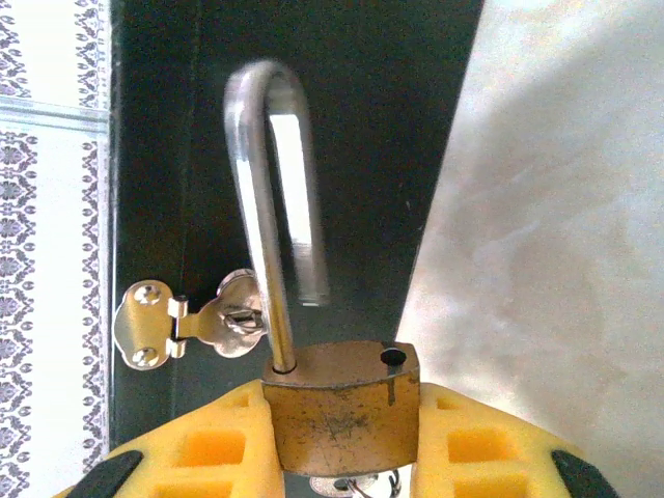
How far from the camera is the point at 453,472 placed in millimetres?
59

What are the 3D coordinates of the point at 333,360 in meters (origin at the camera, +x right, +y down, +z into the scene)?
(0.000, 0.023, 0.089)

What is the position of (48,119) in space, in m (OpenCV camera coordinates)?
(-0.463, -0.218, 0.658)

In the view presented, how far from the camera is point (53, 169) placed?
660 mm

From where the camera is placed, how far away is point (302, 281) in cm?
11.3

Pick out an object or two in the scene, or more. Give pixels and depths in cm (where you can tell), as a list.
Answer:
- silver hasp (167,325): 10.5 cm
- brass padlock (342,416): 8.1 cm
- key (358,486)

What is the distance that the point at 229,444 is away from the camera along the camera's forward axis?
0.071 meters

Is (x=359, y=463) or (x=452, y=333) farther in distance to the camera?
(x=452, y=333)

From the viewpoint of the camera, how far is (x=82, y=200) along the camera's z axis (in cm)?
67.1

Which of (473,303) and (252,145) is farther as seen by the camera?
(473,303)

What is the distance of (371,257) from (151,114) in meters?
0.073

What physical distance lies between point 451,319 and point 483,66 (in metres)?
0.068

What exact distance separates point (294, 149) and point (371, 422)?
58 millimetres

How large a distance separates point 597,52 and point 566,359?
0.211ft

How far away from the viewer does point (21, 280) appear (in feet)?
1.979

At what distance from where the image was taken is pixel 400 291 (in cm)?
13.6

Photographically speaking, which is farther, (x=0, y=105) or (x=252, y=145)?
(x=0, y=105)

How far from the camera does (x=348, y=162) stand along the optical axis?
113mm
